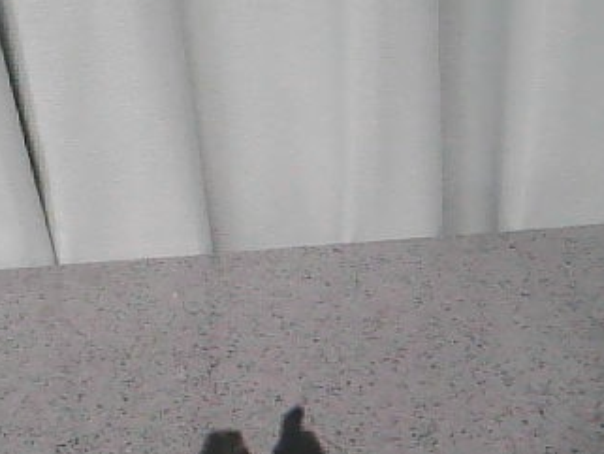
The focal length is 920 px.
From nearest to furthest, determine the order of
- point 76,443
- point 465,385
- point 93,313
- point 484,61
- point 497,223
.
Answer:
1. point 76,443
2. point 465,385
3. point 93,313
4. point 484,61
5. point 497,223

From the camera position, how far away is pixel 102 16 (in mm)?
532

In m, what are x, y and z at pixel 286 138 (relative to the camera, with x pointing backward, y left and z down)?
(-0.609, 0.010, -0.058)

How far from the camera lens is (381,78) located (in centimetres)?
56.5

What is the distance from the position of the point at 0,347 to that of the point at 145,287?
3.83 inches

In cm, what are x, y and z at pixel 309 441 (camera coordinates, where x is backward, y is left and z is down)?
(-10.9, -0.1, 2.5)

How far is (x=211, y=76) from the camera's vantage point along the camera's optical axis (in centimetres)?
59.4

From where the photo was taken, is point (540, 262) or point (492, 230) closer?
point (540, 262)

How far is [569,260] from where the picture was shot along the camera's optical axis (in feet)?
1.974

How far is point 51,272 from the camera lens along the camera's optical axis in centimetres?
60.1

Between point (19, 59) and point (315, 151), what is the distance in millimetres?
193

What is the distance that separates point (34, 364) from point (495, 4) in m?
0.349

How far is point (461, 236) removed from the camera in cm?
63.2

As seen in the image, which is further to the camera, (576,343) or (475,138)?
(475,138)

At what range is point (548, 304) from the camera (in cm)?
55.9

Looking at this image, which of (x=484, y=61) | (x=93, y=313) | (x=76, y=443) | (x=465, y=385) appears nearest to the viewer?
(x=76, y=443)

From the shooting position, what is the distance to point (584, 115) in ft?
1.992

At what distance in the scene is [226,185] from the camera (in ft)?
2.064

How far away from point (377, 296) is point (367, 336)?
43 mm

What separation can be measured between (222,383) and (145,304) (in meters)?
0.094

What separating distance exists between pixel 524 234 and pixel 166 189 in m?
0.241

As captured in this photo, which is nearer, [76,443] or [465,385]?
[76,443]

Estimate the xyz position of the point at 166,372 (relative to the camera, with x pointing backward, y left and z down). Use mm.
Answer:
(-507, 75, 80)
